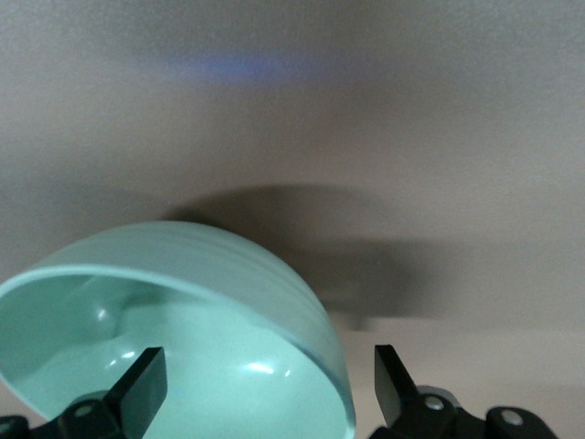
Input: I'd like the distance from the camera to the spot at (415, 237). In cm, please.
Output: 14.2
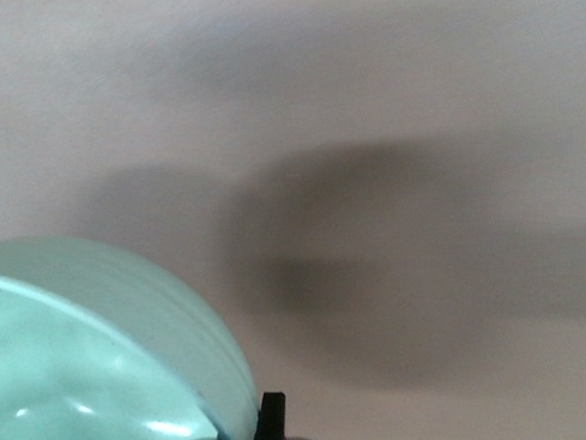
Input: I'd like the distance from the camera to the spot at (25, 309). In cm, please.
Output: 15.7
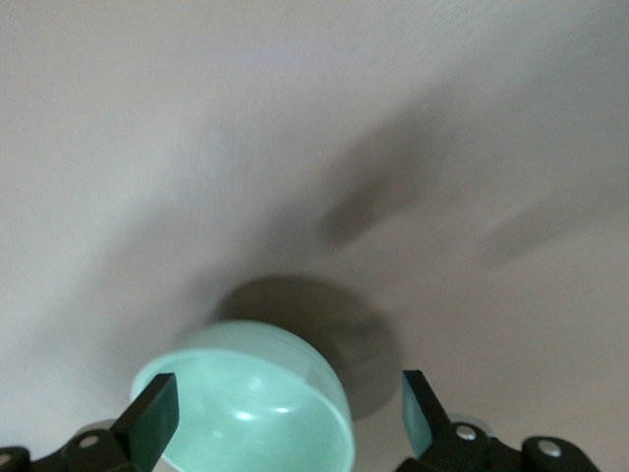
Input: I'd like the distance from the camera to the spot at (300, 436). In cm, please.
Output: 25.5
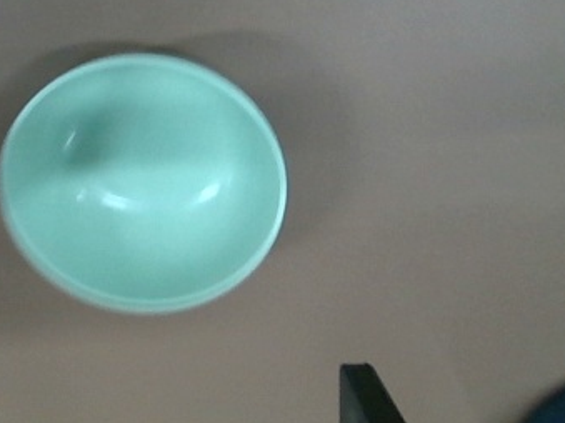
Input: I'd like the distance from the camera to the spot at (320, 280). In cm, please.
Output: 39.8
